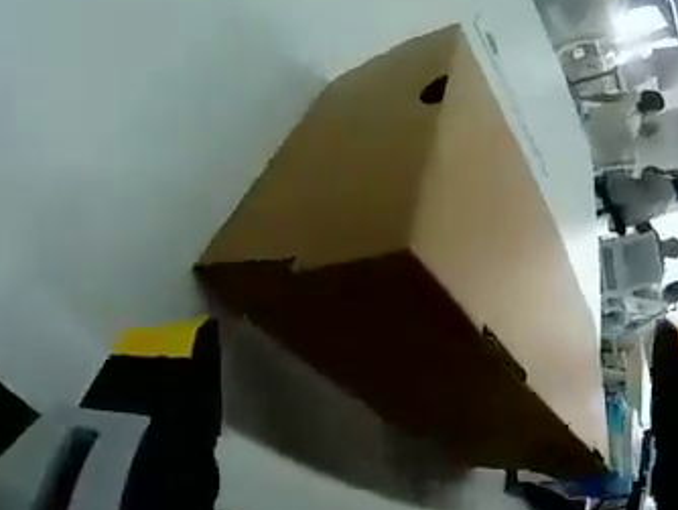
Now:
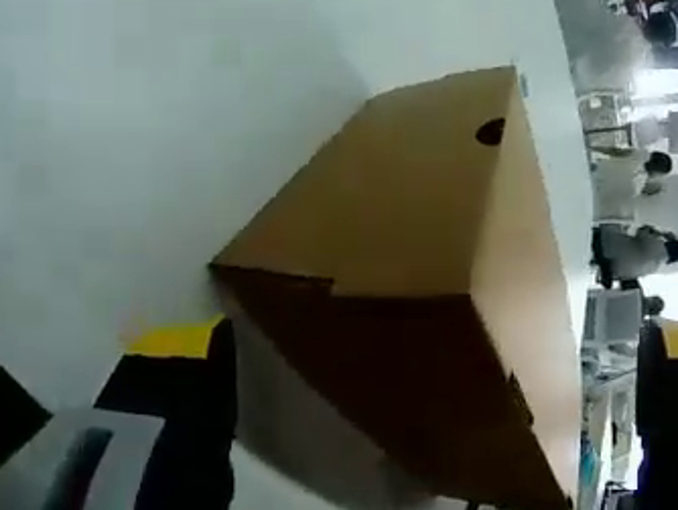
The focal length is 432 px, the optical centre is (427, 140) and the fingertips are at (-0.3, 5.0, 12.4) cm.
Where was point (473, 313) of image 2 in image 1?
[421, 268]
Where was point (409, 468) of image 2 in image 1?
[438, 444]
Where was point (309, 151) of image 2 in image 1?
[277, 142]
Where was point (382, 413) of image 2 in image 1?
[392, 389]
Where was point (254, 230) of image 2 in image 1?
[232, 227]
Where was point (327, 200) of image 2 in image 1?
[294, 184]
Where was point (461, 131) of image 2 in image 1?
[408, 95]
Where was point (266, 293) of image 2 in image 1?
[253, 291]
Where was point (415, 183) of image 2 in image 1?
[368, 147]
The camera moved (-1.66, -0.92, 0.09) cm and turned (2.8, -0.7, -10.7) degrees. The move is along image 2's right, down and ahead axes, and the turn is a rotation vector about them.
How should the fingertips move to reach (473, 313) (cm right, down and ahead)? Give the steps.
Same point in image 1: (421, 268)
Lens distortion: small
Without the rotation = (421, 268) rotated by (-2.8, 0.7, 10.7) degrees = (400, 288)
Shift in x = 400 - 473 = -73 px
Pixels from centre = 400 - 427 = -27 px
Depth = (focal length · move right - pixels from centre · move ahead) / shift = (432 · (-1.66) - (-27) · 0.09) / (-73) = (-717.12 - (-2.43)) / (-73) = -714.69 / (-73) = 9.8 cm
Right of the camera ≈ 1.1 cm
Down from the camera ≈ 4.2 cm
Offset = (right, down, depth) - fingertips = (1.1, 4.2, 9.8) - (-0.3, 5.0, 12.4) = (1.4, -0.8, -2.6) cm
Is that point where the fingertips would close? maybe
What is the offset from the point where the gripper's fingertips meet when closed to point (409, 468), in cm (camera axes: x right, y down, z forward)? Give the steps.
Same point in image 1: (438, 444)
Lens distortion: too large to triangulate
Depth by eye ≈ 23.2 cm
Right of the camera ≈ -1.3 cm
Down from the camera ≈ 22.4 cm
Offset = (right, down, depth) - fingertips = (-1.3, 22.4, 23.2) - (-0.3, 5.0, 12.4) = (-1.0, 17.4, 10.8) cm
Is that point where the fingertips would close? no
